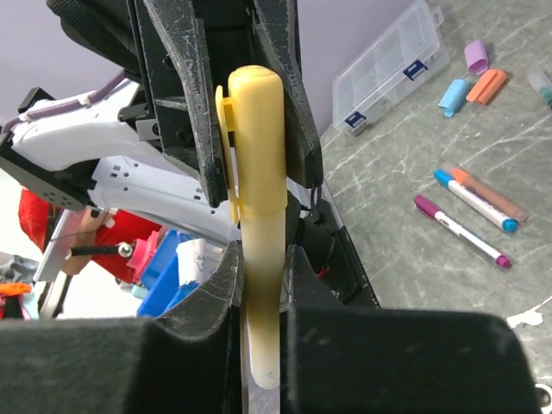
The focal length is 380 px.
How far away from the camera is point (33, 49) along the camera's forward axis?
651 millimetres

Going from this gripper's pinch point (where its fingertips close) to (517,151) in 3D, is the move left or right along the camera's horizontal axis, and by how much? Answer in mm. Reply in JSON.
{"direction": "right", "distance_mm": 245}

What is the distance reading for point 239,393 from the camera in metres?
0.088

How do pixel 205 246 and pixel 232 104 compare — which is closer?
pixel 232 104

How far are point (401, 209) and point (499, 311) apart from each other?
18.2 centimetres

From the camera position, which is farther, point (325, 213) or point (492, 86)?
point (325, 213)

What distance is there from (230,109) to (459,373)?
0.083 m

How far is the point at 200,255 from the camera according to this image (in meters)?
0.758

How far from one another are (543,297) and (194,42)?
32.7 cm

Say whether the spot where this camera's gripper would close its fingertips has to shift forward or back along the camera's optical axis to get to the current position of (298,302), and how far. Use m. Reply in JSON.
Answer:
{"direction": "back", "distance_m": 0.064}

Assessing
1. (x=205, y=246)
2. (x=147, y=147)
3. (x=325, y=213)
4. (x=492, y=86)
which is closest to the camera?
(x=147, y=147)

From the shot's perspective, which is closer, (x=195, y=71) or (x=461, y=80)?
(x=195, y=71)

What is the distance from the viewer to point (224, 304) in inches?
3.36

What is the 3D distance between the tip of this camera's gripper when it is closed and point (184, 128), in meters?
0.064

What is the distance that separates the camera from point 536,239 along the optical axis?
31.9 centimetres

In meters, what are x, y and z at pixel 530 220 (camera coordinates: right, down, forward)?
(0.231, 0.012, 0.329)

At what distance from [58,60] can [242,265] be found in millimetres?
721

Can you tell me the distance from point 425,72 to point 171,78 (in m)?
0.468

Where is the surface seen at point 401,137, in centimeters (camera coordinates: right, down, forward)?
(18.0, -10.0, 53.1)

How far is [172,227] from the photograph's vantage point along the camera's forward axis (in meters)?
0.491

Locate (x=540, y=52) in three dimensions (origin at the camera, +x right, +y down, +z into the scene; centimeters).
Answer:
(28.7, -16.8, 39.2)

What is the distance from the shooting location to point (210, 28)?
157 millimetres

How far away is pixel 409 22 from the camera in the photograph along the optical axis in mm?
559

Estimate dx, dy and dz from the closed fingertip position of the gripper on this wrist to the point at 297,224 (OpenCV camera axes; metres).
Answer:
(0.029, 0.006, 0.356)

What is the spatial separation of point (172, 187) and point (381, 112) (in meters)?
0.343

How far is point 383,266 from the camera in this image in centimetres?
46.0

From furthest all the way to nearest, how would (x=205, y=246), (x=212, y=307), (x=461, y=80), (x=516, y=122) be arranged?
1. (x=205, y=246)
2. (x=461, y=80)
3. (x=516, y=122)
4. (x=212, y=307)
